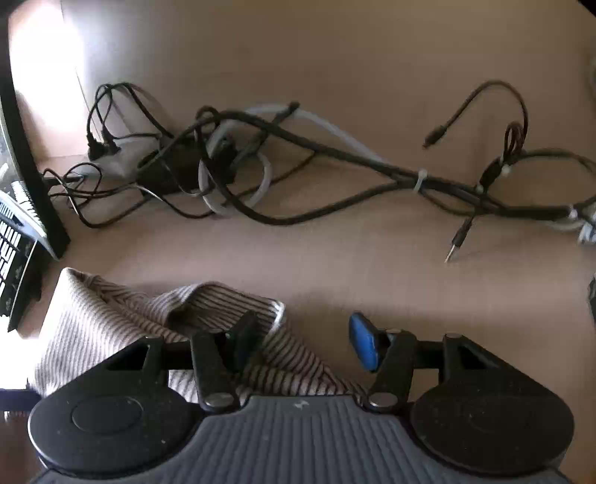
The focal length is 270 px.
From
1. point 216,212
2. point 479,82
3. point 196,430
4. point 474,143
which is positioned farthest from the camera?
point 216,212

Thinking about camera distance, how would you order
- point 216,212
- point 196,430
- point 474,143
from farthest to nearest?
point 216,212
point 474,143
point 196,430

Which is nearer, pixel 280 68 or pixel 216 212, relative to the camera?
pixel 280 68

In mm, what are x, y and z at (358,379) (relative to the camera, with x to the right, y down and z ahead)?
(31, 66, 134)

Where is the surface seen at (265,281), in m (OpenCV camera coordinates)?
(-0.023, 0.021, 0.197)

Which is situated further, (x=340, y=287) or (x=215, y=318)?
(x=340, y=287)

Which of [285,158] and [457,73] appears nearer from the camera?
[457,73]

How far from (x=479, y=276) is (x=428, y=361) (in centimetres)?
13.7

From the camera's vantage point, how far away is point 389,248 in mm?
206

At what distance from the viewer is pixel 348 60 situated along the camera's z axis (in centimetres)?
17.4

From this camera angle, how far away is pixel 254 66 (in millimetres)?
198

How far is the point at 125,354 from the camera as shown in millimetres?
72

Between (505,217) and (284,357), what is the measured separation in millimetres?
209

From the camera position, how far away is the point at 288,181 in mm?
260

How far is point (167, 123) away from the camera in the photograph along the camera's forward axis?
0.886ft

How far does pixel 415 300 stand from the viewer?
0.18 metres

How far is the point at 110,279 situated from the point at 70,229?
5.09 inches

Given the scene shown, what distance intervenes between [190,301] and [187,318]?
0.035 ft

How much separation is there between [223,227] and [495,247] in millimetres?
231

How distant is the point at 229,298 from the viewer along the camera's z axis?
15.3 cm

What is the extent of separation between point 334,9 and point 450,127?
12.4 centimetres

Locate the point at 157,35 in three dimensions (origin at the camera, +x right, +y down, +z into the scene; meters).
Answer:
(-0.137, -0.209, 0.190)

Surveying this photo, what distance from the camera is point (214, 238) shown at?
0.750 feet
